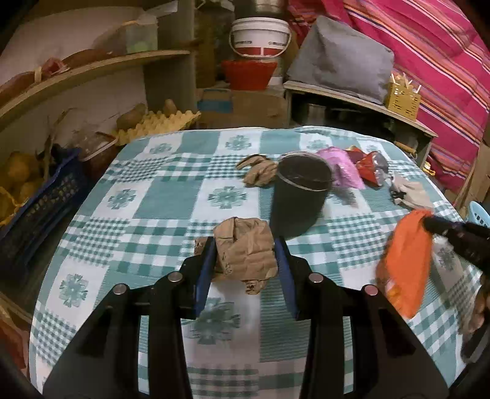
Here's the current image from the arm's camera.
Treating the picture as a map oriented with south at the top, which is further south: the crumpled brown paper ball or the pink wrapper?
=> The pink wrapper
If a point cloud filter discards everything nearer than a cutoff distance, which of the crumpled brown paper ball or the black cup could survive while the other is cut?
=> The black cup
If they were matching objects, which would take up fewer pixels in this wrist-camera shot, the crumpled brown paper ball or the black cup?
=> The black cup
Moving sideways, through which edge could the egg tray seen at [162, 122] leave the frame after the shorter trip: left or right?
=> Left
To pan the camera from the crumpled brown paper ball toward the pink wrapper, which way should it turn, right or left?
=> Right
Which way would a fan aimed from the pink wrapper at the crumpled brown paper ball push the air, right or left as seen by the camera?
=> Left
